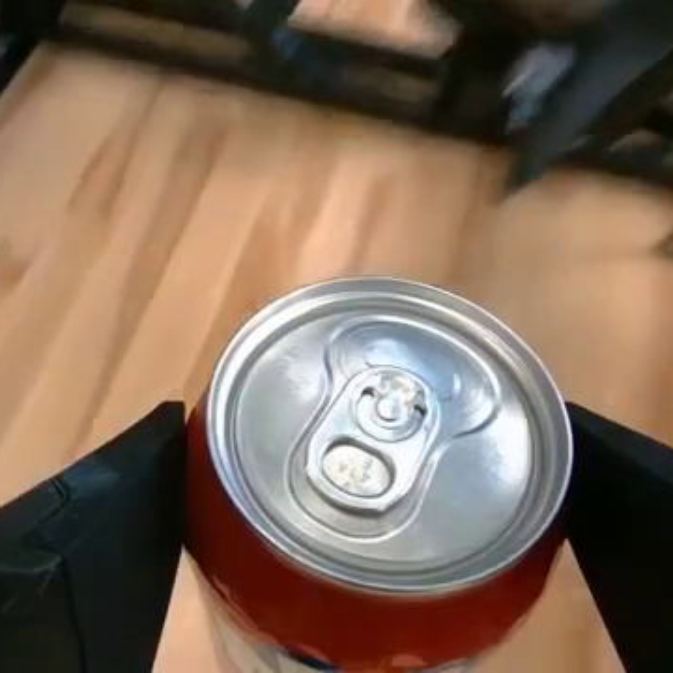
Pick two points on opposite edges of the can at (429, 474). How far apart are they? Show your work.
True span ≈ 5.5 cm
Opposite edges: (187, 474), (569, 474)
Span in the image = 569 - 187 = 382 px
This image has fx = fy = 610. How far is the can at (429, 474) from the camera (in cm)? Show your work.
Distance = focal length * true span / span in the image = 610 * 5.5 / 382 = 8.8 cm
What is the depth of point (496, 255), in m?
0.428
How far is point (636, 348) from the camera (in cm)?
40.0
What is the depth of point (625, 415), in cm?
37.9
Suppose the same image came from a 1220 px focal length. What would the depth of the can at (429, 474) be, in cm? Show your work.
Distance = focal length * true span / span in the image = 1220 * 5.5 / 382 = 17.6 cm
